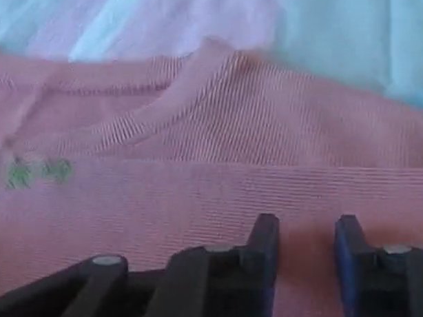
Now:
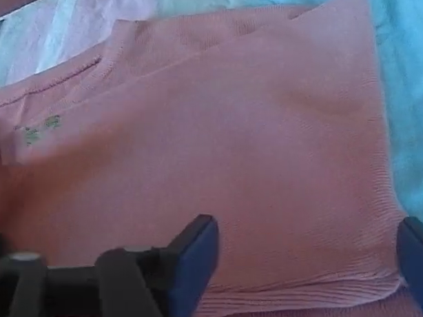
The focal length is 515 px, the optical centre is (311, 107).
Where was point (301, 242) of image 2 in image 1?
out of view
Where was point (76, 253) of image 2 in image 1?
out of view
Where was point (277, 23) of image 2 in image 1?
out of view
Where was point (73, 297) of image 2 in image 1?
on the gripper
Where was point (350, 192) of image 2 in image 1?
out of view
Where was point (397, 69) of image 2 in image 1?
out of view
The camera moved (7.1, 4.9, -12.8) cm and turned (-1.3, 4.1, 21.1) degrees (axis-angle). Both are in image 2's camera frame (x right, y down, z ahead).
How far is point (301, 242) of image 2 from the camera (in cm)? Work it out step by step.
Match in image 1: out of view, so can't triangulate
Depth by eye ~ 20.1 cm
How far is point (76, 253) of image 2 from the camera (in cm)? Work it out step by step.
Match in image 1: out of view, so can't triangulate
Depth by eye ~ 23.0 cm
